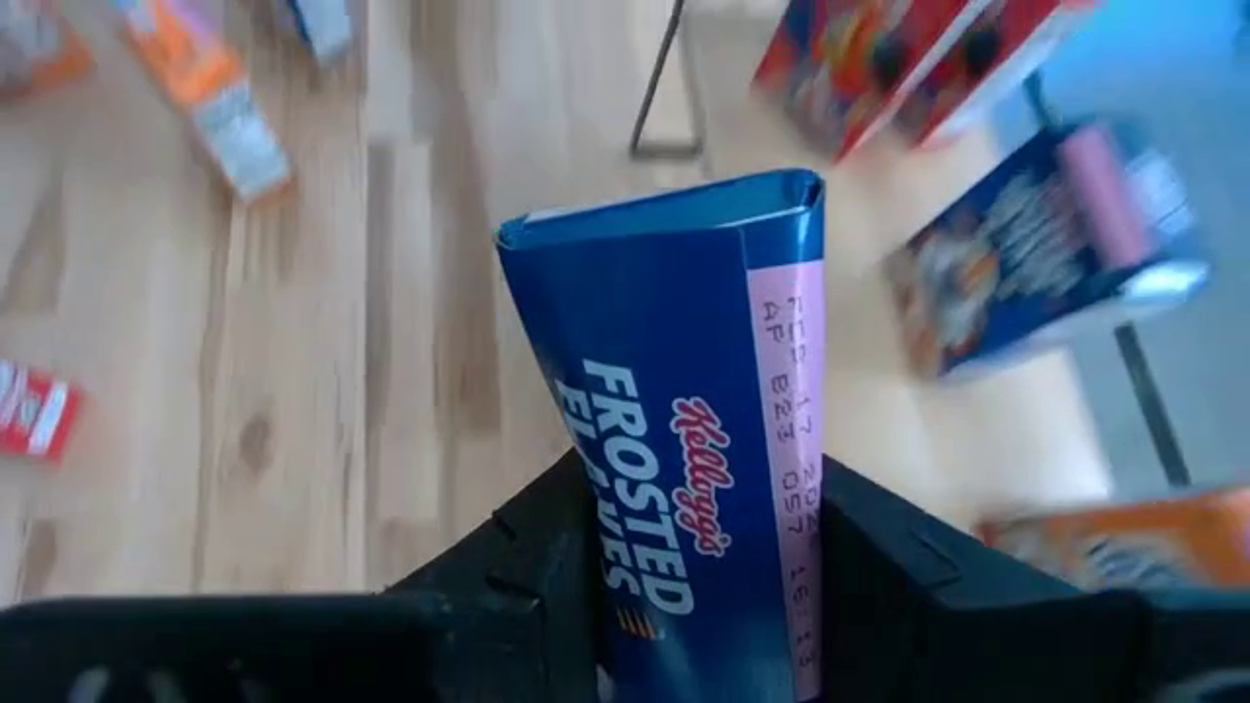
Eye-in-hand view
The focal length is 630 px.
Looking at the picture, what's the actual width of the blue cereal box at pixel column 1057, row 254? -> around 80 mm
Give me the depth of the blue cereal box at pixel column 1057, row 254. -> around 245 mm
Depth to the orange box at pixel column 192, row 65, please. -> around 334 mm
